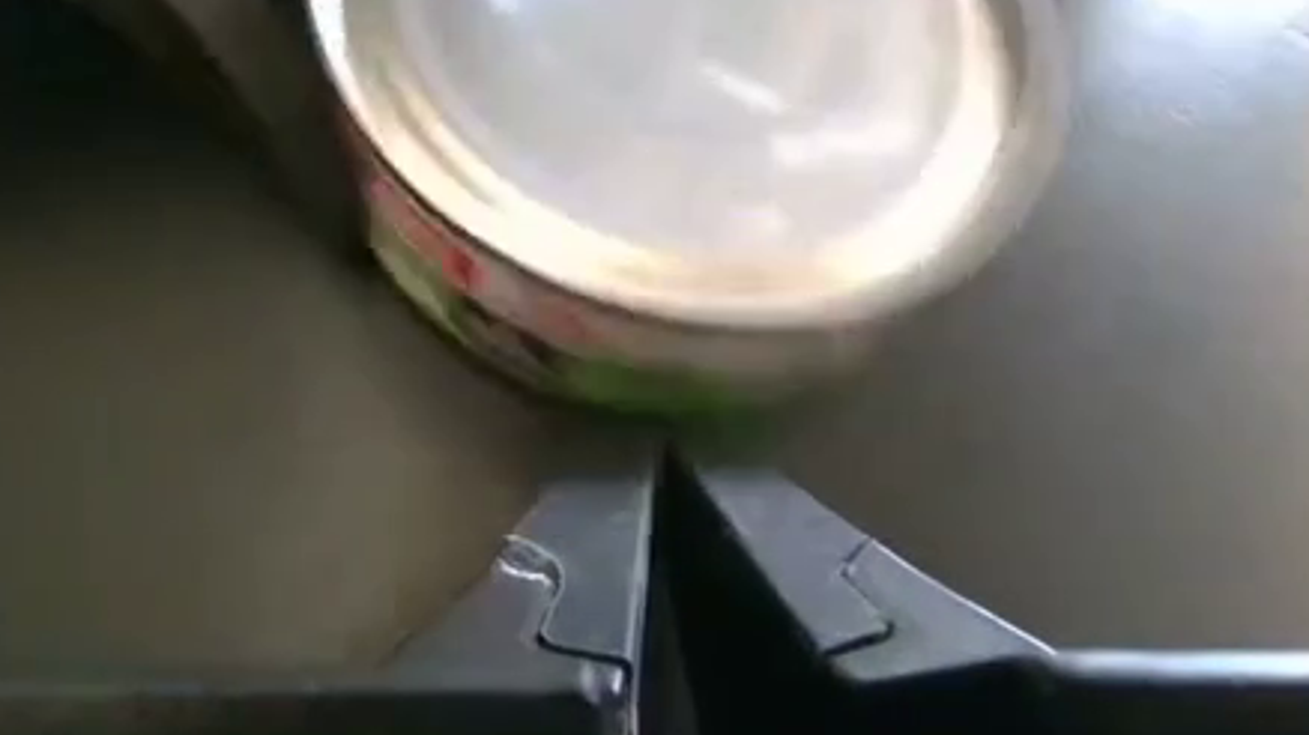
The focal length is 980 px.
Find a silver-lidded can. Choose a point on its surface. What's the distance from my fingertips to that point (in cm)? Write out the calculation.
Where the fingertips would meet: pixel (682, 475), depth: about 10.9 cm
Silver-lidded can: pixel (682, 4), depth: about 10.9 cm
Ahead = object depth - fingertip depth = 10.9 - 10.9 = 0.0 cm
Right of the fingertips: about 0.0 cm
Down from the fingertips: about -5.3 cm
Distance = sqrt(ahead^2 + right^2 + down^2) = sqrt(0.0^2 + 0.0^2 + (-5.3)^2) = 5.3 cm
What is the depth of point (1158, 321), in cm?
14.1
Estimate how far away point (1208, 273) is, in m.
0.147
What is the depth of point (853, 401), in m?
0.125
